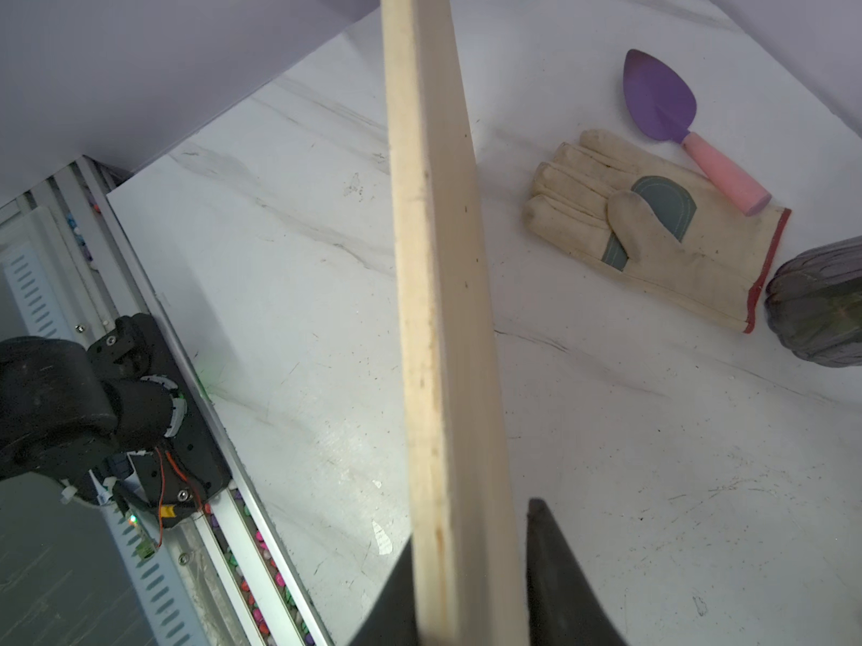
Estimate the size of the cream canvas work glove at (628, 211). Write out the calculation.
True size: about 24.7 cm
Endpoints: (536, 172), (767, 272)
Apparent size = sqrt((767 - 536)^2 + (272 - 172)^2) = 252 px
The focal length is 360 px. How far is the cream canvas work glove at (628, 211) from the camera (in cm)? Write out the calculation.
Depth = focal length * true size / apparent size = 360 * 24.7 / 252 = 35.3 cm
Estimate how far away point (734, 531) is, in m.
0.324
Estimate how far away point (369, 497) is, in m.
0.344
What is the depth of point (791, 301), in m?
0.326
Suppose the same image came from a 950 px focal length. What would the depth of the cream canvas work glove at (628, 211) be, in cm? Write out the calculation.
Depth = focal length * true size / apparent size = 950 * 24.7 / 252 = 93.1 cm
